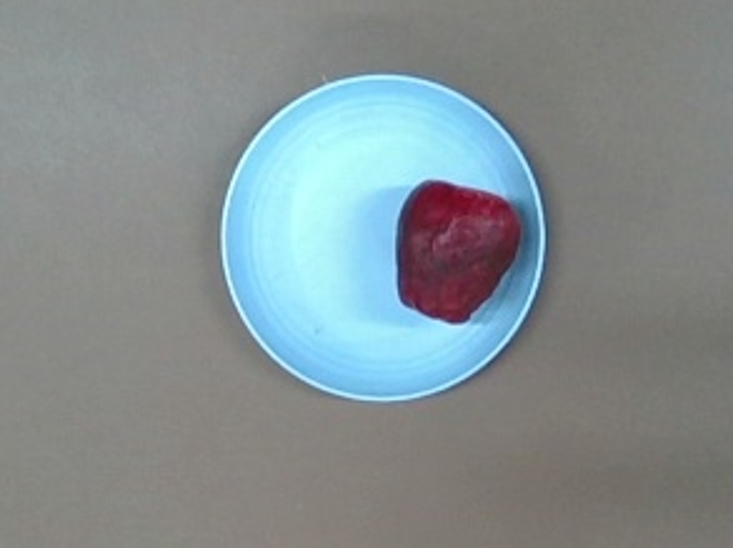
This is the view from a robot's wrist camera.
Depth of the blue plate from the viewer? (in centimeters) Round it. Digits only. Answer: 61
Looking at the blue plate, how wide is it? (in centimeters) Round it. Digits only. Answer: 20
